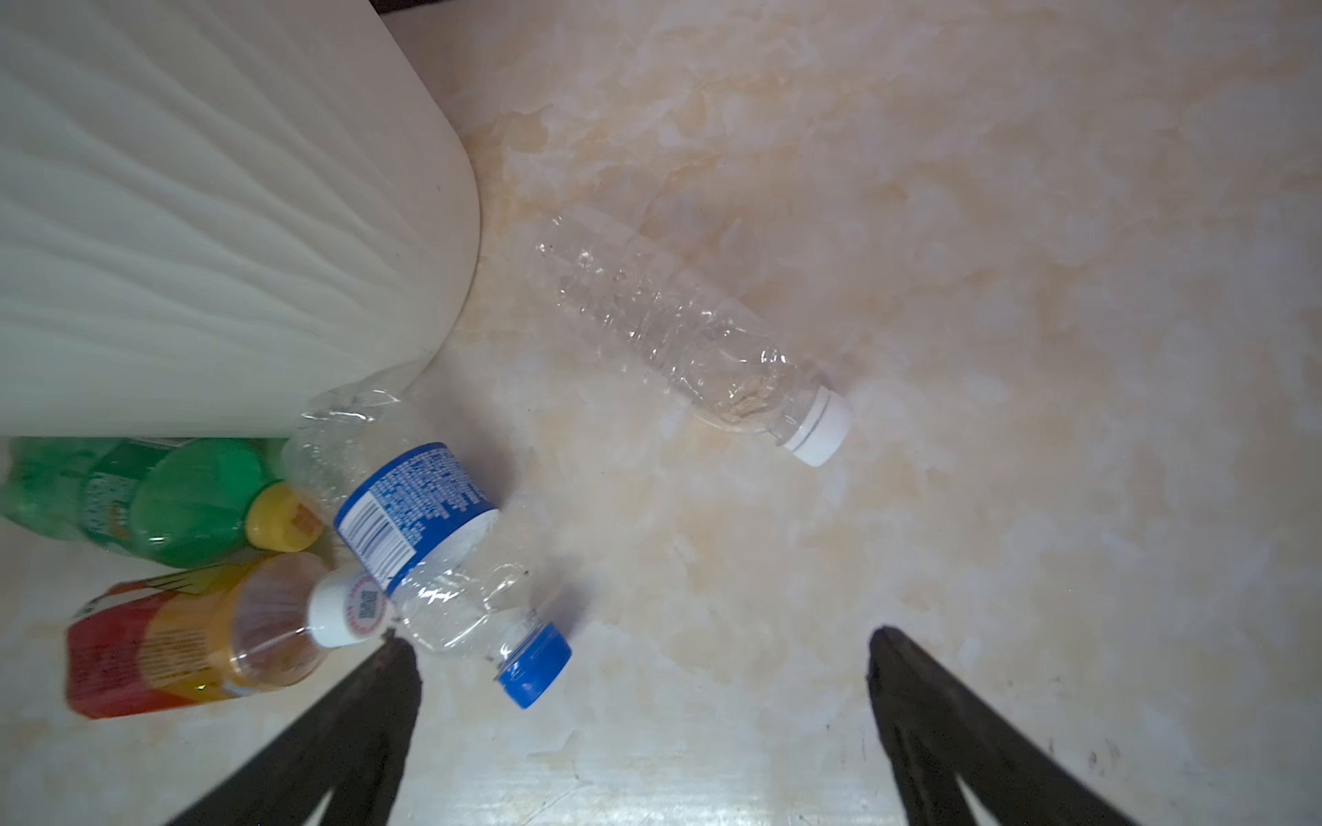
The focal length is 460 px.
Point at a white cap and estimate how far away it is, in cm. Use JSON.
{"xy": [823, 428], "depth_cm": 19.6}
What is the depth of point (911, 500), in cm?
21.5
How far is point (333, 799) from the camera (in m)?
0.08
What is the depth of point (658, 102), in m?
0.27
